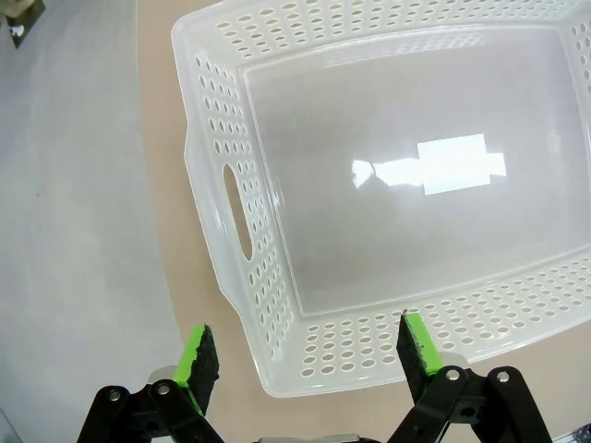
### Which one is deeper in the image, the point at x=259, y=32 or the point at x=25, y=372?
The point at x=25, y=372

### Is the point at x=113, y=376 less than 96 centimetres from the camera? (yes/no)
No

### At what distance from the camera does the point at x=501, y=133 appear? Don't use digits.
Twenty centimetres

